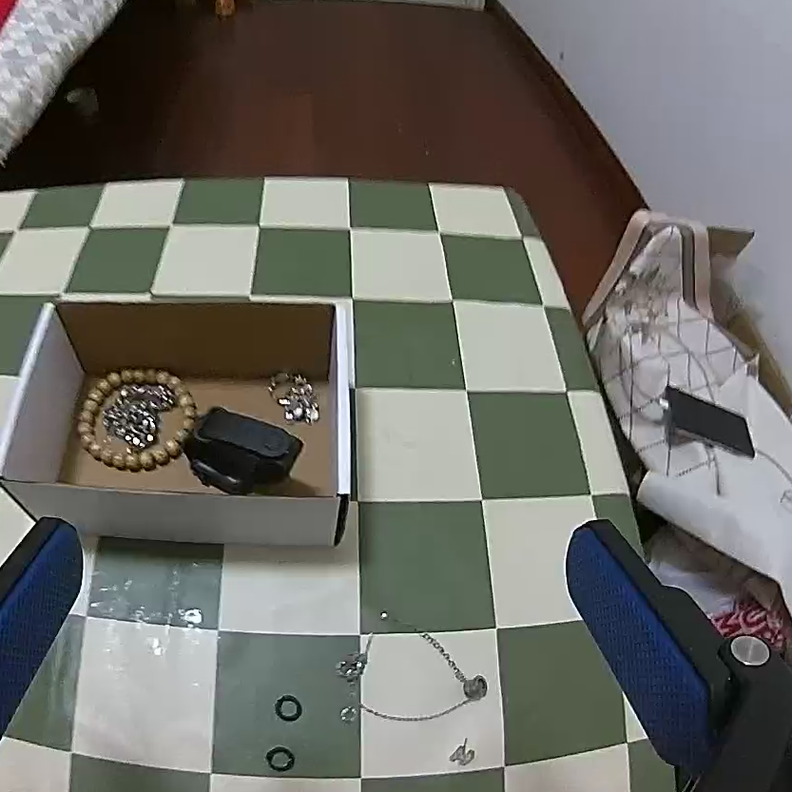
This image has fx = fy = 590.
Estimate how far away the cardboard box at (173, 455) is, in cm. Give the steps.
Actual size ≈ 13.8 cm
Endpoints: (172, 540), (175, 301)
Size in pixels = √((175 − 172)² + (540 − 301)²) = 239 px
Depth = focal length × actual size ÷ size in pixels = 590 × 13.8 ÷ 239 = 34.1 cm
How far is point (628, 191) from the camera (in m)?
1.22
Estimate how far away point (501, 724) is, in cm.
25.9
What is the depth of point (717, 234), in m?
0.72
